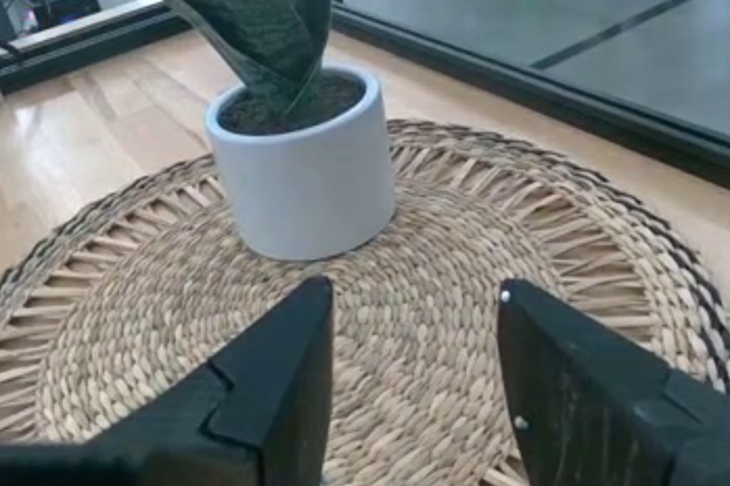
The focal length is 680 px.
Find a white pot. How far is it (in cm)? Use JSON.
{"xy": [308, 179], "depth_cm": 34.0}
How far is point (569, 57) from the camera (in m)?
2.226
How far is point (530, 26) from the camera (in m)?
2.498
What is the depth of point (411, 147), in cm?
45.2
